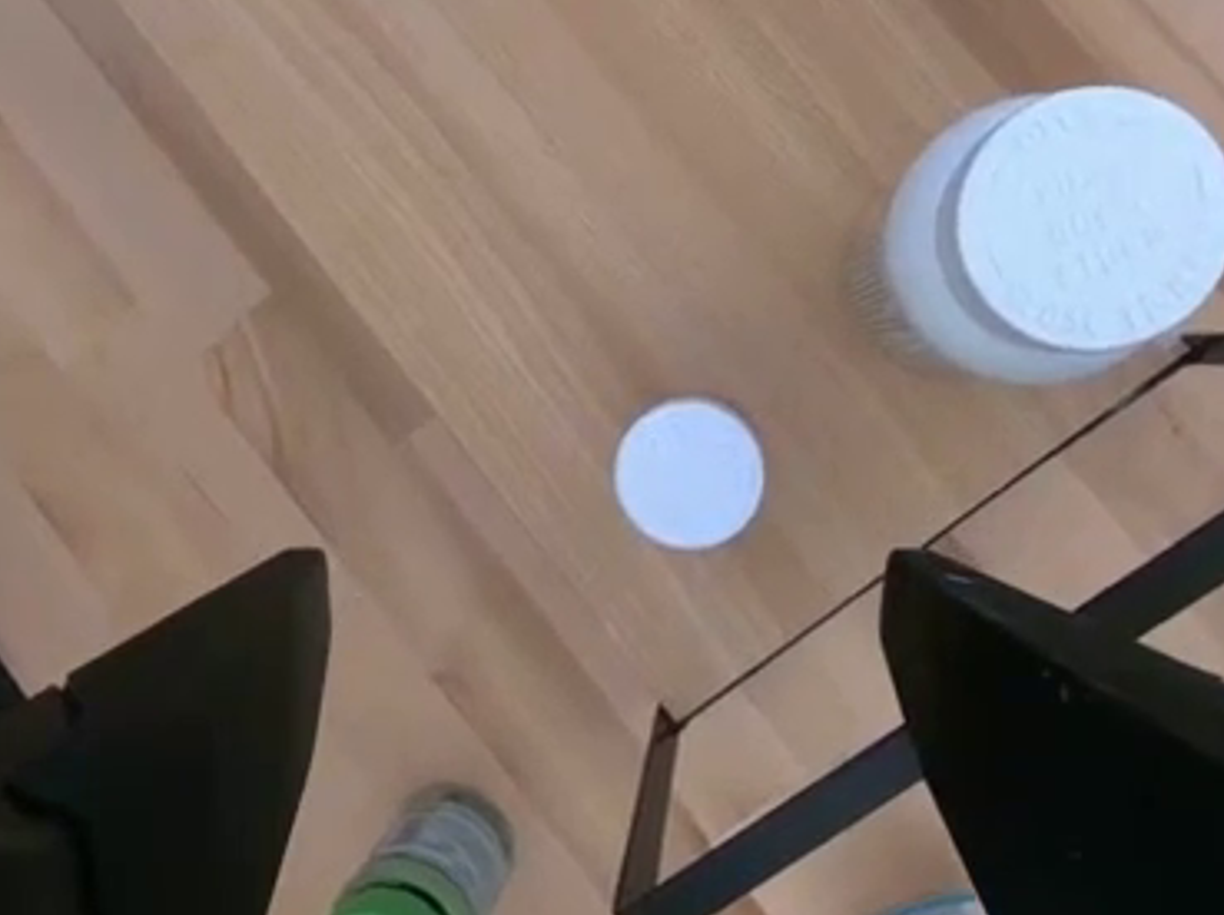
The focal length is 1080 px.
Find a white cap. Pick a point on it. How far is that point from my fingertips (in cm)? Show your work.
Where the fingertips would meet: at (623, 591), depth: about 10.9 cm
White cap: at (691, 475), depth: about 27.5 cm
Ahead = object depth - fingertip depth = 27.5 - 10.9 = 16.6 cm
Right of the fingertips: about 3.4 cm
Down from the fingertips: about -0.1 cm
Total distance = sqrt(ahead^2 + right^2 + down^2) = sqrt(16.6^2 + 3.4^2 + (-0.1)^2) = 16.9 cm
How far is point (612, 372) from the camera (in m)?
0.357
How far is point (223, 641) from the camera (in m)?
0.081
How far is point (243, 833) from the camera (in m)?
0.082
